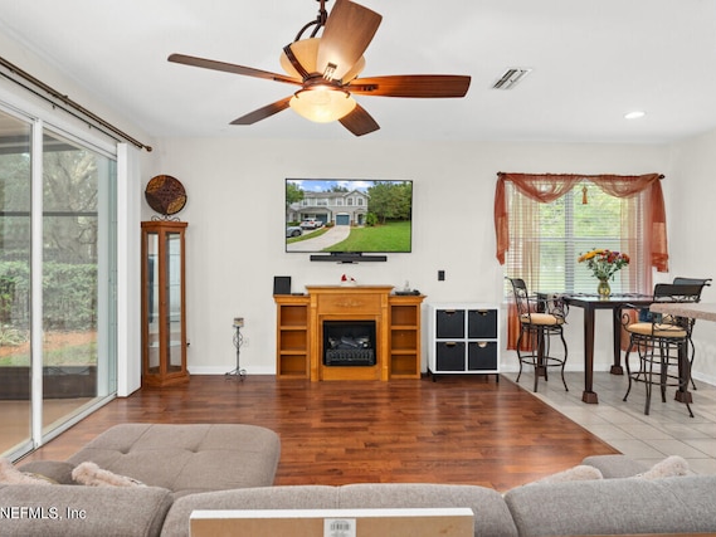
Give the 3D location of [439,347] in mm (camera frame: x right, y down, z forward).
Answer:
(855, 829, 4951)

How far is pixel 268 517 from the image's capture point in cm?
68

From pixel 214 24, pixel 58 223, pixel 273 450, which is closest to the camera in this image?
pixel 273 450

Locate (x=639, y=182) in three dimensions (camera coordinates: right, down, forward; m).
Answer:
(3.17, -0.96, 5.36)

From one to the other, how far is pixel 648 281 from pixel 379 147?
3.40m

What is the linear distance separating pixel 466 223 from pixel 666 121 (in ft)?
6.92

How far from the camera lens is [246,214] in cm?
522

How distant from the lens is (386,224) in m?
5.25

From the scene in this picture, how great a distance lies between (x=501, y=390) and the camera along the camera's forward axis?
4619 mm

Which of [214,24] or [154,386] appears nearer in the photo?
[214,24]

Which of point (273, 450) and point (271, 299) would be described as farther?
point (271, 299)

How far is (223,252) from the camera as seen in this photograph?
17.1 feet

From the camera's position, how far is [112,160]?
14.1ft

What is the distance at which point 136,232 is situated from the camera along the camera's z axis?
454cm

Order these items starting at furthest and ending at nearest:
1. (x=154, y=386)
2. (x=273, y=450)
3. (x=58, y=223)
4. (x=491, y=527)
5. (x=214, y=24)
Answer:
(x=154, y=386), (x=58, y=223), (x=214, y=24), (x=273, y=450), (x=491, y=527)

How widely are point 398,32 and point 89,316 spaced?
10.8ft

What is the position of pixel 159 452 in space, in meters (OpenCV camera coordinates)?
(-0.84, 0.78, 1.99)

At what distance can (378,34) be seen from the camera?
9.25 ft

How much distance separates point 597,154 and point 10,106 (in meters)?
5.49

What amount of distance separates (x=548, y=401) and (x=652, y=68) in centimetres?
277

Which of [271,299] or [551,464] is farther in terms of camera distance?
[271,299]

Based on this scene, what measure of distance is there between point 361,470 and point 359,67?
220 cm

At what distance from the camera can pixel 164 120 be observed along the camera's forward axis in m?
4.52
